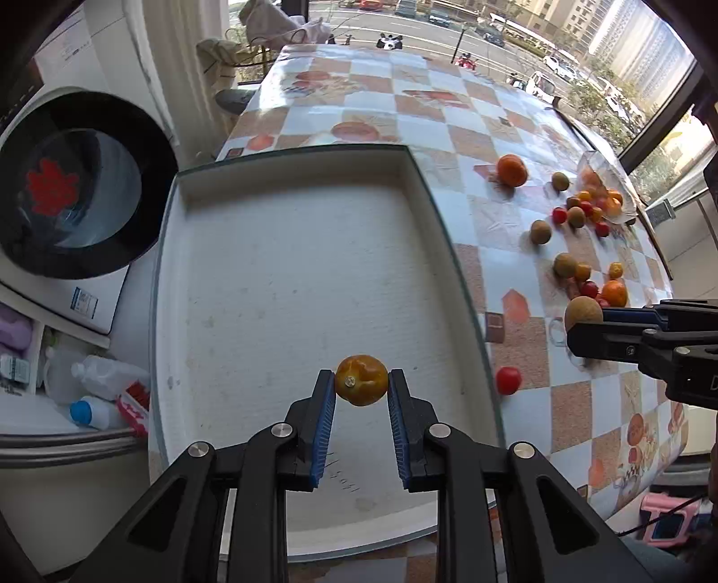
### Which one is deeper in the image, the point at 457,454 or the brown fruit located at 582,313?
The brown fruit located at 582,313

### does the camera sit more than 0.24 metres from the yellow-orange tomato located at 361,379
Nope

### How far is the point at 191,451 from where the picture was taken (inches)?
Approx. 2.4 inches

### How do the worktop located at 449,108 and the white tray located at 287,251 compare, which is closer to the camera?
The white tray

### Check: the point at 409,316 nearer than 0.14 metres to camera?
Nope

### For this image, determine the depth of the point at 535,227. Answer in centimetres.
Approx. 22.8 centimetres

